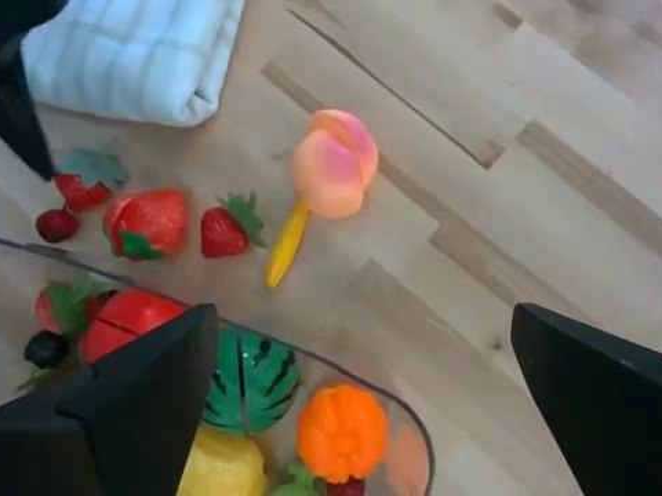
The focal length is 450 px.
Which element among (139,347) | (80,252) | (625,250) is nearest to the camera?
(139,347)

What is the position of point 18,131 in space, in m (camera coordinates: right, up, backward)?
(-0.160, 0.060, -0.229)

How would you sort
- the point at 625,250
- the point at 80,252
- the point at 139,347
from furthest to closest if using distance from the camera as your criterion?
the point at 80,252
the point at 625,250
the point at 139,347

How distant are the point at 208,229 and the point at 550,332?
0.215 meters

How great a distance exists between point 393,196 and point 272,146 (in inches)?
3.37

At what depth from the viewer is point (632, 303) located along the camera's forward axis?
0.862 ft

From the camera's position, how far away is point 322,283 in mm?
286

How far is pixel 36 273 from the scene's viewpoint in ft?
1.011

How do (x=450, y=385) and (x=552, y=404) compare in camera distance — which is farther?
(x=450, y=385)

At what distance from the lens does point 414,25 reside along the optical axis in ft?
0.939

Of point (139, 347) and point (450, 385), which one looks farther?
point (450, 385)

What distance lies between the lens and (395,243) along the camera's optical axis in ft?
0.924

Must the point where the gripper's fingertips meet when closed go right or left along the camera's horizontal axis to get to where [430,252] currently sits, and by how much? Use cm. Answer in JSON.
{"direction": "right", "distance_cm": 5.0}

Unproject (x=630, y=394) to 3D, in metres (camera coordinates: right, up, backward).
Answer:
(0.048, -0.024, -0.071)

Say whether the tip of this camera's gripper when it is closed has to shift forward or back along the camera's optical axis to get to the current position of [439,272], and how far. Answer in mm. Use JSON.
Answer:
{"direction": "forward", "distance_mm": 169}

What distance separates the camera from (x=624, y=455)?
73 mm

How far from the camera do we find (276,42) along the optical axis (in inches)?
11.68

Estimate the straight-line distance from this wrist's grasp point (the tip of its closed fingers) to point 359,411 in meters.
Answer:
0.151

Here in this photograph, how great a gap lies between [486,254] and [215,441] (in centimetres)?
19.1

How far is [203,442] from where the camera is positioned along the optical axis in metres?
0.248

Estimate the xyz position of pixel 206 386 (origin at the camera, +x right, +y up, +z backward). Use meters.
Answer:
(-0.027, -0.030, -0.096)

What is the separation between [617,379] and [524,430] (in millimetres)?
224

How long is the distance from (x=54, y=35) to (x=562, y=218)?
1.118ft

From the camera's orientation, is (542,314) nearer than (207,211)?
Yes

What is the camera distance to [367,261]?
283 mm

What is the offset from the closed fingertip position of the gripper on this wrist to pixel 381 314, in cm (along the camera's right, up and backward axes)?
(2.0, -2.4, -17.2)

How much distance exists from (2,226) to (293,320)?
0.216 metres
